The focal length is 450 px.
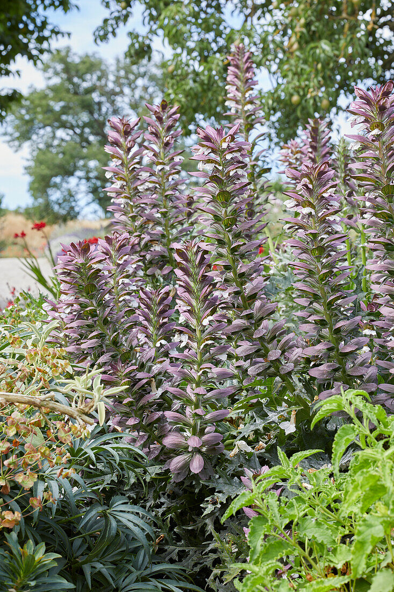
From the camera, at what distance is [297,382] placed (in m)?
1.72

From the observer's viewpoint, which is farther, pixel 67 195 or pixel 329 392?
pixel 67 195

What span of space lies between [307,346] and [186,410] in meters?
0.68

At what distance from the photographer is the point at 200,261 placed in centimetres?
153

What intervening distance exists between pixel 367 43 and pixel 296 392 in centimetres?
657

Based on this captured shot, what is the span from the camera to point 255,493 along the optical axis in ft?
3.21

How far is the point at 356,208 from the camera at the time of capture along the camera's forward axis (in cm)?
253

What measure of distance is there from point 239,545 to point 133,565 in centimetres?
33

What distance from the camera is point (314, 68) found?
5.71 meters

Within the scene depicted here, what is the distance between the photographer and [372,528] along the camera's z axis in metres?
0.76

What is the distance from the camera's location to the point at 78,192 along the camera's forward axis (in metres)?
25.5

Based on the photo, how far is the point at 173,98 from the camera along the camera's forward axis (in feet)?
23.1

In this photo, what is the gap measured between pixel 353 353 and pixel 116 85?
30608 mm

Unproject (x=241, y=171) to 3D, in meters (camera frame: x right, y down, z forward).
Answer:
(0.16, -0.44, 1.61)

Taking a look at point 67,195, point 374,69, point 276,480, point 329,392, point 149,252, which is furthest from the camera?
point 67,195

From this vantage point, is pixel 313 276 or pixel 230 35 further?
pixel 230 35

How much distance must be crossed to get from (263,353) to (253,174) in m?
1.46

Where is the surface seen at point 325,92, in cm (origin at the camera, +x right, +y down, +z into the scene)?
(167, -264, 588)

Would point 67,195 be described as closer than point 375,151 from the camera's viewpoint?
No

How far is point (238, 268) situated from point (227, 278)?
5 centimetres

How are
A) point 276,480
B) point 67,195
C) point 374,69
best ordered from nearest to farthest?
point 276,480 < point 374,69 < point 67,195

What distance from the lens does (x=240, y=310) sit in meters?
1.63

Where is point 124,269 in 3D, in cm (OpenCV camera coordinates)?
(-32, -12, 200)
